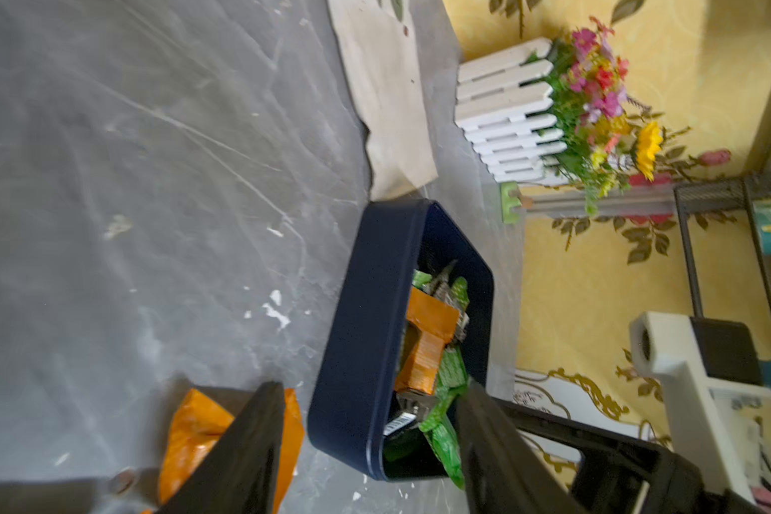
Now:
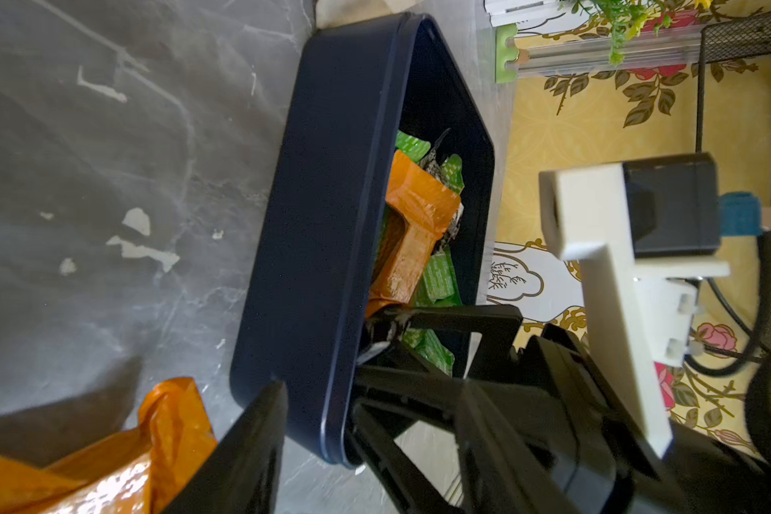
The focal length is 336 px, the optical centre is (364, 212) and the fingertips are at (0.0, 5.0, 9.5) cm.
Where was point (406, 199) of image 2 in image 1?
[418, 316]
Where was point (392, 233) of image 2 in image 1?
[410, 338]
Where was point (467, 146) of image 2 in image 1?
[471, 271]
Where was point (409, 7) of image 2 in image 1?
[426, 184]
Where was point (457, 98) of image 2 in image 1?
[461, 242]
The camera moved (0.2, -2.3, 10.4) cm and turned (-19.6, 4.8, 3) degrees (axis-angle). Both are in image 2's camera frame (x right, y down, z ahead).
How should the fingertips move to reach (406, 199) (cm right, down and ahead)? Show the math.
In image 1: (418, 316)
Lens distortion: small, but non-square pixels can throw off triangulation
Depth by eye ≈ 18.1 cm
Right of the camera = (x − centre x) × depth ÷ focal length = (406 − 364) × 18.1 ÷ 336 = 2.3 cm
Down from the camera = (y − centre y) × depth ÷ focal length = (199 − 212) × 18.1 ÷ 336 = -0.7 cm
From the fingertips = (right, down, depth) − fingertips = (2.3, -0.7, 18.1) − (0.0, 5.0, 9.5) = (2.3, -5.7, 8.6) cm
If I closed now, would that point be between the fingertips? no
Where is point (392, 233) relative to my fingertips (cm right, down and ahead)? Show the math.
In image 1: (410, 338)
Lens distortion: small, but non-square pixels can throw off triangulation
Depth by eye ≈ 18.4 cm
Right of the camera = (x − centre x) × depth ÷ focal length = (392 − 364) × 18.4 ÷ 336 = 1.5 cm
Down from the camera = (y − centre y) × depth ÷ focal length = (233 − 212) × 18.4 ÷ 336 = 1.1 cm
From the fingertips = (right, down, depth) − fingertips = (1.5, 1.1, 18.4) − (0.0, 5.0, 9.5) = (1.5, -3.9, 8.9) cm
If I closed now, would that point be between the fingertips? no
